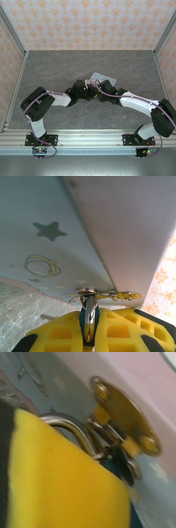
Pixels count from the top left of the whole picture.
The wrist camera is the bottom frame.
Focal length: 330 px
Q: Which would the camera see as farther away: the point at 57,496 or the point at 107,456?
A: the point at 107,456
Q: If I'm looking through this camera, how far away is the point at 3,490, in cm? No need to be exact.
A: 6 centimetres
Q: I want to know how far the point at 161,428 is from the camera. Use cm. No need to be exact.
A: 7 centimetres
